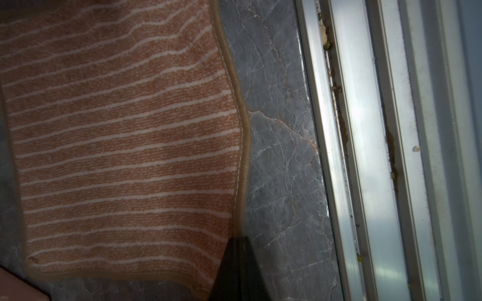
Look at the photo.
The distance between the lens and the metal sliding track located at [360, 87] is 11.7 centimetres.
